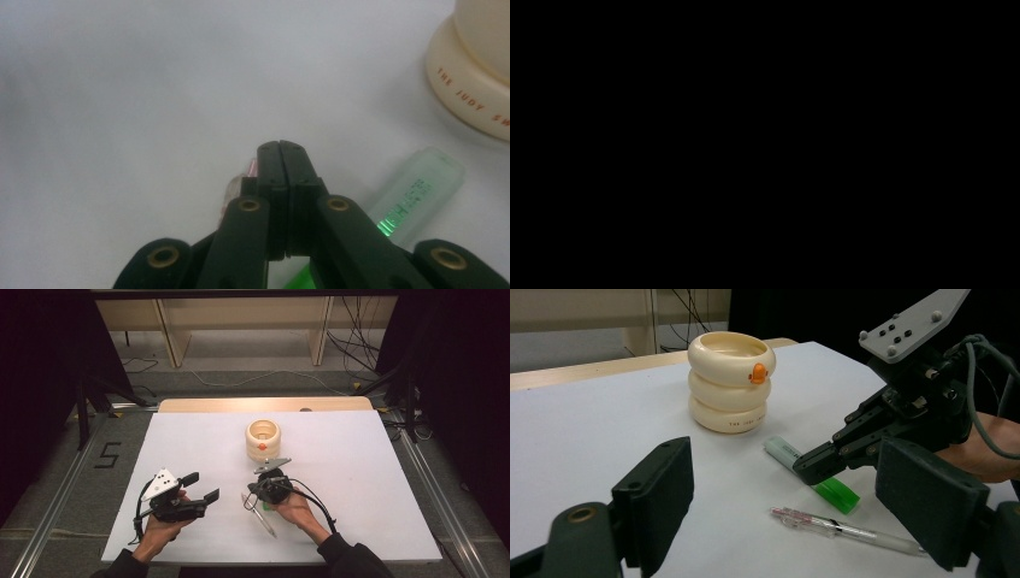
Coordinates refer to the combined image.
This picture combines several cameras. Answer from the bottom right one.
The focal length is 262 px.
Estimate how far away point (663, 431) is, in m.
0.312
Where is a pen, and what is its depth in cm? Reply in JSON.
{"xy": [843, 529], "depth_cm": 23.7}
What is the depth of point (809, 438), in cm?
35.0
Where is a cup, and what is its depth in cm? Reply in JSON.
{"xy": [730, 380], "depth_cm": 27.5}
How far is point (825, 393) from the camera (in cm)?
46.8
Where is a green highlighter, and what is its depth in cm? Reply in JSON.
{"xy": [783, 453], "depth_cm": 29.6}
